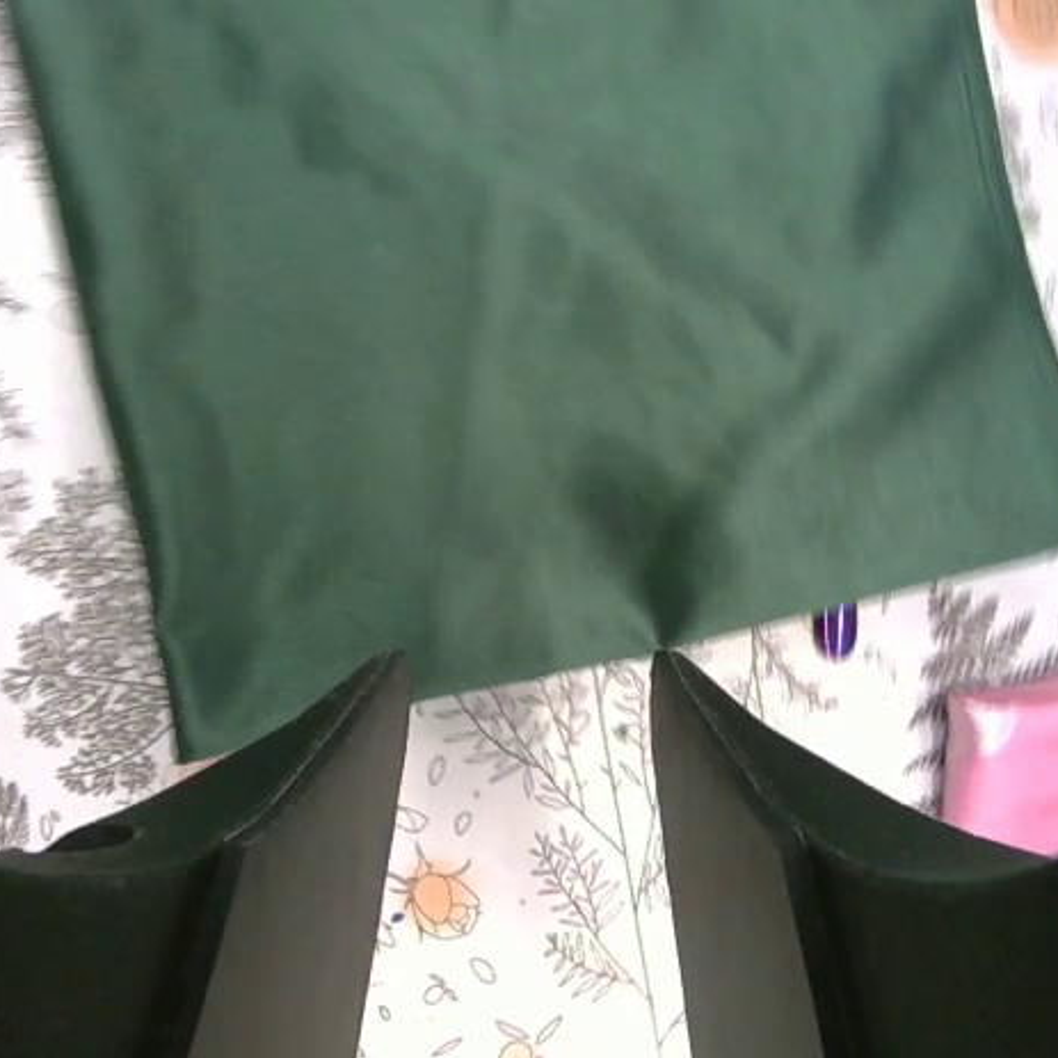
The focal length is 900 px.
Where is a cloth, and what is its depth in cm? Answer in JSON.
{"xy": [542, 337], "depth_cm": 23.6}
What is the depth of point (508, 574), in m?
0.235
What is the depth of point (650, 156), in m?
0.240
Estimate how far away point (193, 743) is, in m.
0.221
